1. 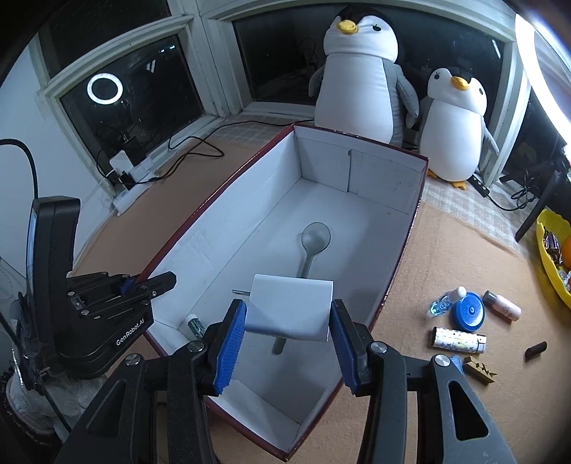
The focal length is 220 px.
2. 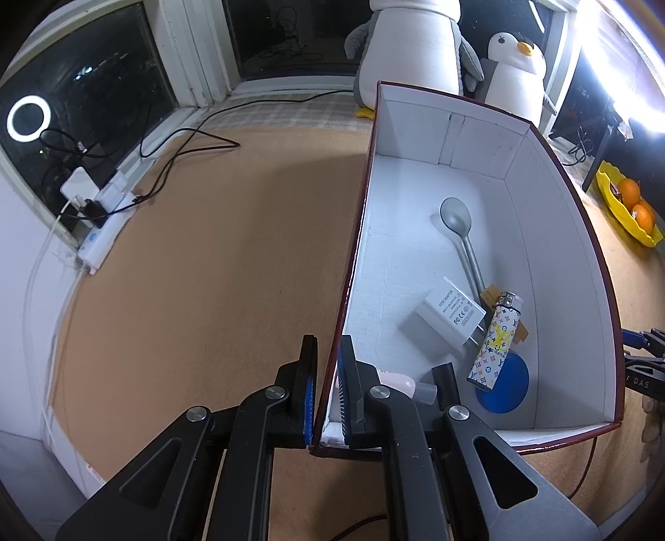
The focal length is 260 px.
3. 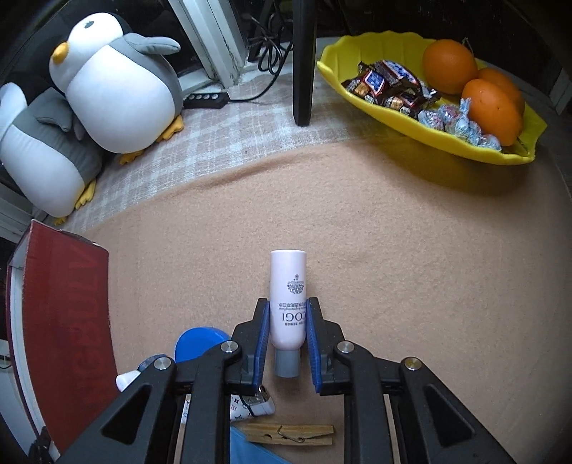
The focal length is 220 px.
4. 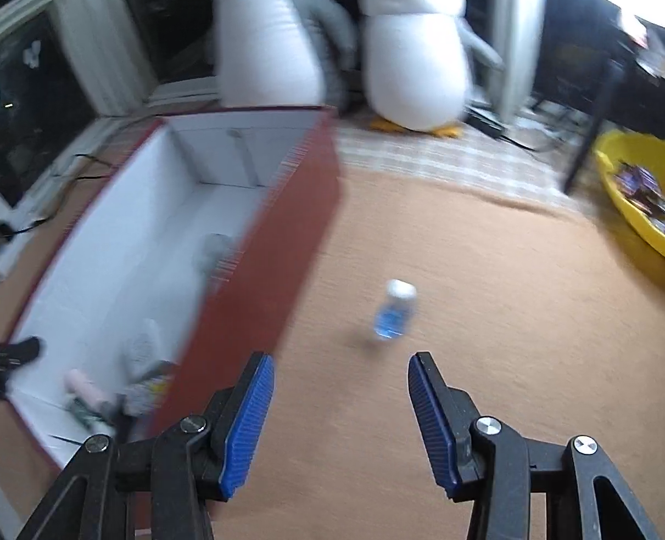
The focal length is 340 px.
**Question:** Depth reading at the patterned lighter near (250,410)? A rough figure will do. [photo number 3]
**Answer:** Approximately 11cm.

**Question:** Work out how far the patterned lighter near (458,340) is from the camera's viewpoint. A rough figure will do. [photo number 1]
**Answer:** That's 17cm.

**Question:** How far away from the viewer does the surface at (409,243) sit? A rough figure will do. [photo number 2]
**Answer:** The depth is 23cm.

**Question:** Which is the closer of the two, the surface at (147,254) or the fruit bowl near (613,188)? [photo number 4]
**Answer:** It looks like the fruit bowl near (613,188) is nearer.

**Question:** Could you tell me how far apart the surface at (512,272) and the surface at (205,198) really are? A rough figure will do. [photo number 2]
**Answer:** Roughly 36cm in a straight line.

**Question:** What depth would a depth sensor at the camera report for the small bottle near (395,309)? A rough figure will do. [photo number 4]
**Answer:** About 21cm.

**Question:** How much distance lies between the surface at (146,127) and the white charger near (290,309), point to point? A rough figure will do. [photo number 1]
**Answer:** Just about 62cm.

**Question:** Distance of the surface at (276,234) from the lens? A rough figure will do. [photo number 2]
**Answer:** Approximately 24cm.

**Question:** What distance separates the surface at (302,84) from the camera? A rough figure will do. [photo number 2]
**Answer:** Estimated at 41cm.

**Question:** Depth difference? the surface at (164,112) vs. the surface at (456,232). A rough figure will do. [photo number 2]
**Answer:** Roughly 15cm farther from the camera.

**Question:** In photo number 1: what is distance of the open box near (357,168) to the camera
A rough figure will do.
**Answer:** Estimated at 28cm.

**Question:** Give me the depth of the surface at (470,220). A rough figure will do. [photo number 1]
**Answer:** The surface at (470,220) sits about 27cm away.

